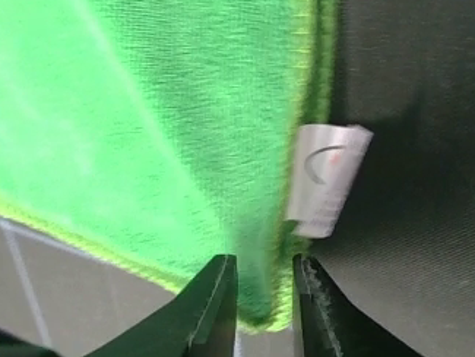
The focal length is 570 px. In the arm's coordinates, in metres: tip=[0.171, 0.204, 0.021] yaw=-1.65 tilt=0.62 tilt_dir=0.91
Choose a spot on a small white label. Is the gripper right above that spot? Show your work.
Small white label: pixel (326, 180)
Going straight down, the gripper lands at: (266, 264)
Offset right in the picture ≈ 0.014 m
Offset up in the picture ≈ 0.027 m
Picture right, in the arm's axes = (cos(yaw), sin(yaw)) = (cos(-1.65), sin(-1.65)) = (-0.079, -0.997)
Picture up, in the arm's axes = (-sin(yaw), cos(yaw)) = (0.997, -0.079)
Move = offset right × picture right + offset up × picture up = 0.014 × (-0.079, -0.997) + 0.027 × (0.997, -0.079) = (0.026, -0.016) m
Goal = tip + move = (0.171, 0.204) + (0.026, -0.016) = (0.197, 0.188) m
Length of the move = √(0.026² + (-0.016)²) = 0.031 m
Lined up (within 0.02 m)? 0.031 ≥ 0.02, so no
